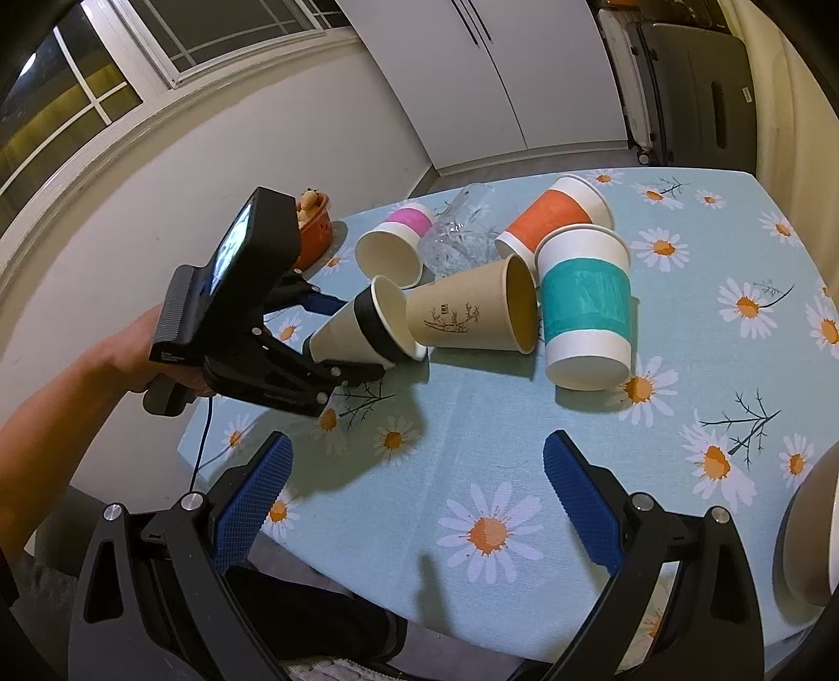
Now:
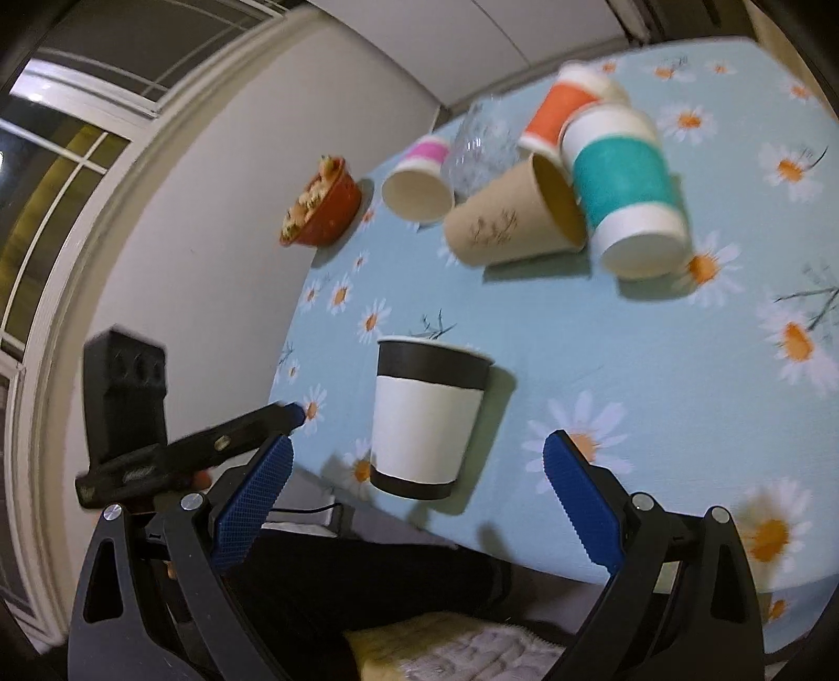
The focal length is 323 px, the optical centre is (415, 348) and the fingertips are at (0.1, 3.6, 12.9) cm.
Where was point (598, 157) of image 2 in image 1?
[569, 276]
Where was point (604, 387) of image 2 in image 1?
[525, 481]
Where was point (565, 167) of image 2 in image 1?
[536, 272]
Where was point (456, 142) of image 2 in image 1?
[440, 221]
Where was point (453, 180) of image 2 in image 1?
[426, 255]
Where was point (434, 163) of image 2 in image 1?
[414, 234]
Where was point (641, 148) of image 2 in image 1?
[611, 276]
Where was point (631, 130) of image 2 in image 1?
[606, 256]
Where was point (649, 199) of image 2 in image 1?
[604, 327]
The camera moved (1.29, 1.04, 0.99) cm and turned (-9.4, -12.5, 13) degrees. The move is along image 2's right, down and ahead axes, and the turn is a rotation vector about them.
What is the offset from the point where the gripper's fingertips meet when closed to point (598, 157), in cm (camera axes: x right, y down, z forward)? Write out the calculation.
Same point in image 1: (569, 276)
Lens distortion: too large to triangulate
Depth by eye ≈ 13.1 cm
Right of the camera ≈ 9.9 cm
Down from the camera ≈ -10.4 cm
Offset = (right, down, depth) - fingertips = (9.9, -10.4, 13.1) - (0.1, 3.6, 12.9) = (9.8, -14.0, 0.2) cm
Is that point where the fingertips would close? no
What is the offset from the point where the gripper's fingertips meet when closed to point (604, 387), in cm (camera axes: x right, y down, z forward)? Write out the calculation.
Same point in image 1: (525, 481)
Lens distortion: too large to triangulate
Depth by eye ≈ 15.6 cm
Right of the camera ≈ 10.5 cm
Down from the camera ≈ 2.2 cm
Offset = (right, down, depth) - fingertips = (10.5, 2.2, 15.6) - (0.1, 3.6, 12.9) = (10.4, -1.4, 2.7) cm
Is that point where the fingertips would close? no
